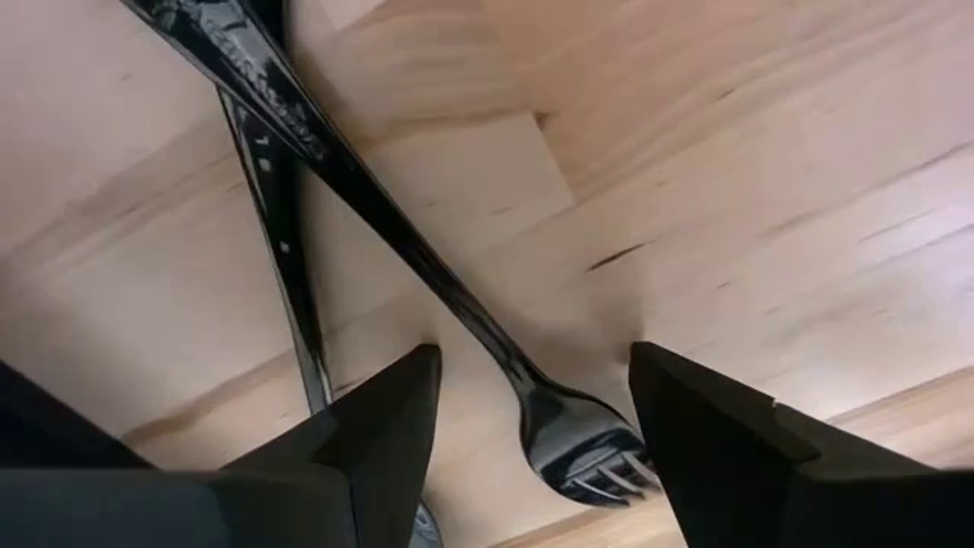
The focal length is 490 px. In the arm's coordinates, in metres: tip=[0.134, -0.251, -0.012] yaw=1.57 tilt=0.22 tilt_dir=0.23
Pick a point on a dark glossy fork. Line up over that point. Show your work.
Dark glossy fork: at (583, 446)
Going straight down, the gripper lands at: (536, 363)
Error right in the picture ≈ 0.012 m
Error up in the picture ≈ -0.025 m
Picture right, in the arm's axes = (cos(yaw), sin(yaw)) = (cos(1.57), sin(1.57)) = (0.001, 1.000)
Picture up, in the arm's axes = (-sin(yaw), cos(yaw)) = (-1.000, 0.001)
Move = error right × picture right + error up × picture up = 0.012 × (0.001, 1.000) + (-0.025) × (-1.000, 0.001) = (0.025, 0.012) m
Goal = tip + move = (0.134, -0.251) + (0.025, 0.012) = (0.159, -0.239) m
Length of the move = √(0.025² + 0.012²) = 0.028 m
Already lined up (within 0.02 m)? 0.028 ≥ 0.02, so no
